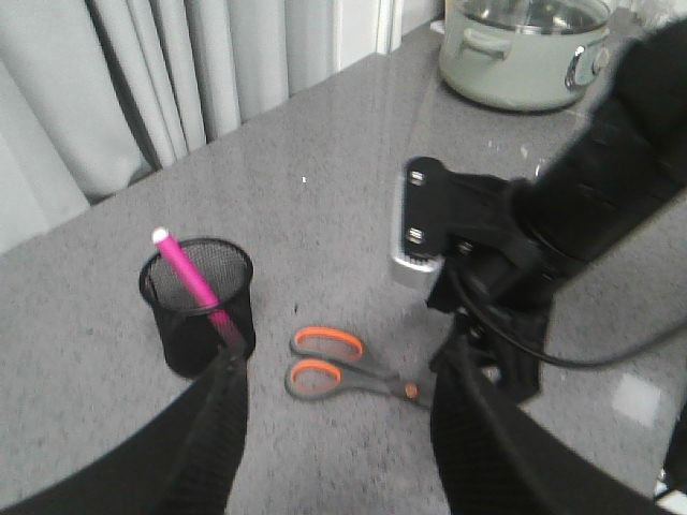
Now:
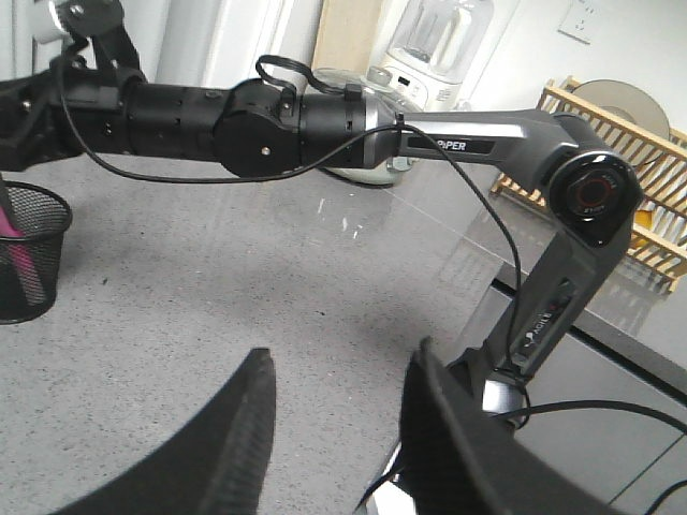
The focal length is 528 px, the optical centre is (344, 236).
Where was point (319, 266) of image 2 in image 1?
hidden
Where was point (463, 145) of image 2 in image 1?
moved
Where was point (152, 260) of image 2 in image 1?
[335, 271]
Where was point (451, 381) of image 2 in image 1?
on the gripper
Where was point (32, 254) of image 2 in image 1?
[226, 313]
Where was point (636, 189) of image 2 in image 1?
moved
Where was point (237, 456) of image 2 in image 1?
on the gripper
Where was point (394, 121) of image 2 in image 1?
moved
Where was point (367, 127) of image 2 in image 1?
moved
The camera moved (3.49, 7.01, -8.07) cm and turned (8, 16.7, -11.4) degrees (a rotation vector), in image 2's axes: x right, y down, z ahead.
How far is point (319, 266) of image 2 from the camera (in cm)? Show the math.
Match in image 1: hidden, so can't triangulate
Estimated depth ≈ 73.2 cm
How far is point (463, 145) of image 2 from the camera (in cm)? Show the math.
Match in image 1: it moved, so can't triangulate
Estimated depth ≈ 40.0 cm
